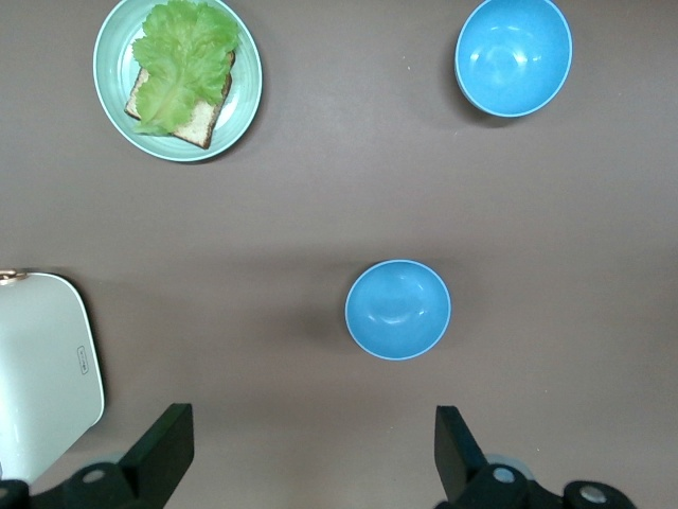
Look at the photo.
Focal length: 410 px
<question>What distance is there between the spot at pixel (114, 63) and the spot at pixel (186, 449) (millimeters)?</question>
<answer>roughly 504 millimeters</answer>
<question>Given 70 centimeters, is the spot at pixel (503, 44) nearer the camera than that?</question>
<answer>yep</answer>
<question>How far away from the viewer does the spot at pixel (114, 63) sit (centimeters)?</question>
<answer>roughly 48.6 centimeters</answer>
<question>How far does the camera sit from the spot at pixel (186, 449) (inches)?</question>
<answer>roughly 5.7 inches</answer>
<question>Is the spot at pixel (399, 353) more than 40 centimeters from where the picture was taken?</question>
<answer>yep</answer>
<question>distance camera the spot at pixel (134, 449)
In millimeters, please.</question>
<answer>roughly 117 millimeters</answer>
